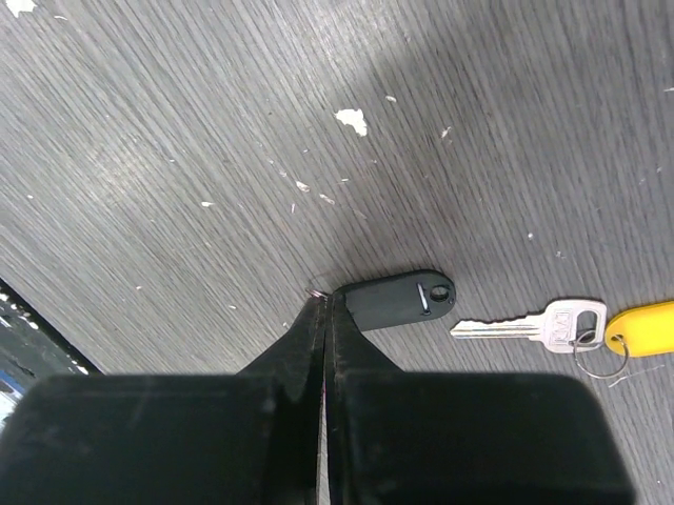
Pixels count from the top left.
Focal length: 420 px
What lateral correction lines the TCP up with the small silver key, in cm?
8.3 right
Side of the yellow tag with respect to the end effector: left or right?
right
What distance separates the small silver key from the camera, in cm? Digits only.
14.9
